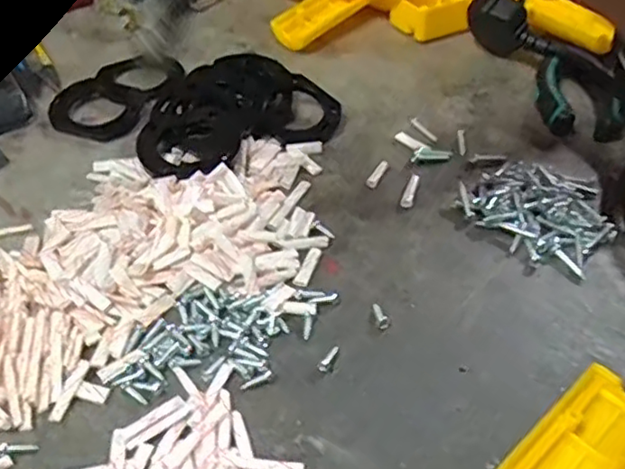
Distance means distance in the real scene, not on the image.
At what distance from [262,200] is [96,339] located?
113 millimetres

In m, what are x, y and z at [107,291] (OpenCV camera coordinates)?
(-0.095, 0.027, 0.299)

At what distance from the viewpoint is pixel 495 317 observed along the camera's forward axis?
29.9 centimetres

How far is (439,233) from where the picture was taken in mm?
338

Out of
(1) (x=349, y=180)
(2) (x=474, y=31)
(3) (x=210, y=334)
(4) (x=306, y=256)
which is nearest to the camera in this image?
(3) (x=210, y=334)

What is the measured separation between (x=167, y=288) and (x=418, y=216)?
0.138 m

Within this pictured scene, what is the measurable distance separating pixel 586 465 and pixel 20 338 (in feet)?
0.758

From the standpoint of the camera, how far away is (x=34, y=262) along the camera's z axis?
12.20 inches

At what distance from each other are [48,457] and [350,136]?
9.66 inches

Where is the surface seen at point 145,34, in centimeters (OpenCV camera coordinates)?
(-12.5, -15.0, 48.3)

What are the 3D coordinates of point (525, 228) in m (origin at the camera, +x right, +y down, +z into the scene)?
(0.111, -0.003, 0.336)

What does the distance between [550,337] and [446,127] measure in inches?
6.43

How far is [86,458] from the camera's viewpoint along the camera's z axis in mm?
248

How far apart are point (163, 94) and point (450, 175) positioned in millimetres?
184

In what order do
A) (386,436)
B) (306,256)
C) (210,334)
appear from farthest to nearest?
(306,256)
(210,334)
(386,436)

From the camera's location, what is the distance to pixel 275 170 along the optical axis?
0.367m

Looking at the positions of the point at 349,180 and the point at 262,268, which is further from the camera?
the point at 349,180

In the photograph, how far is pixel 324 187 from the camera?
1.193 feet

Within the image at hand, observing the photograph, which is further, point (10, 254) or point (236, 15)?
point (236, 15)

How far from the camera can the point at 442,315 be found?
0.985 ft

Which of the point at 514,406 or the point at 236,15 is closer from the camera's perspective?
the point at 514,406

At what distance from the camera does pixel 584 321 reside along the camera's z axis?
30.2 centimetres

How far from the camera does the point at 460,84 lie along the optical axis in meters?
0.445
